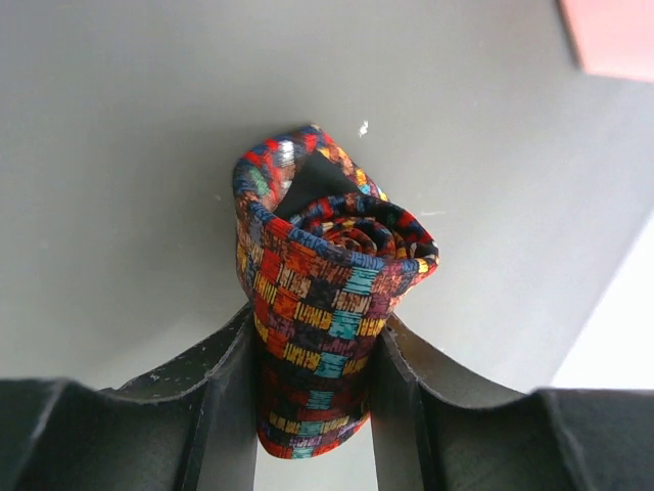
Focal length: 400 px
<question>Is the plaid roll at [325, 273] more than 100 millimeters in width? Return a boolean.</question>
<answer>false</answer>
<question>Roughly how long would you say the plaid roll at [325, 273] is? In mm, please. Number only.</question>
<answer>106</answer>
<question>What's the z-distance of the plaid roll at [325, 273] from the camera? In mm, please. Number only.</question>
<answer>90</answer>
